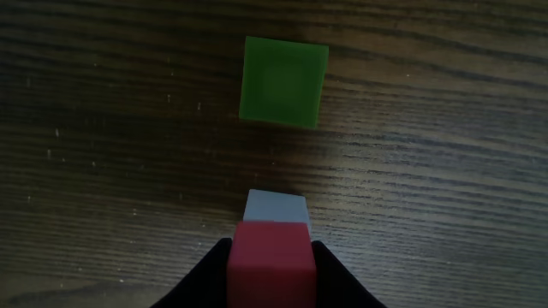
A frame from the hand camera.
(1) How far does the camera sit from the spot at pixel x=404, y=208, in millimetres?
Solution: 127
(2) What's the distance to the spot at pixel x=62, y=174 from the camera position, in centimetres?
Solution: 12.7
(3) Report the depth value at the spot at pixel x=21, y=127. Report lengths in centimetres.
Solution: 12.1
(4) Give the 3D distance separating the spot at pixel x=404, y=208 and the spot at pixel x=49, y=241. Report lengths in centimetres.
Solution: 17.3
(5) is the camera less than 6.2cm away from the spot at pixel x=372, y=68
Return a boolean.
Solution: False
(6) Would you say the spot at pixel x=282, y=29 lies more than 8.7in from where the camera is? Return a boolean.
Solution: False
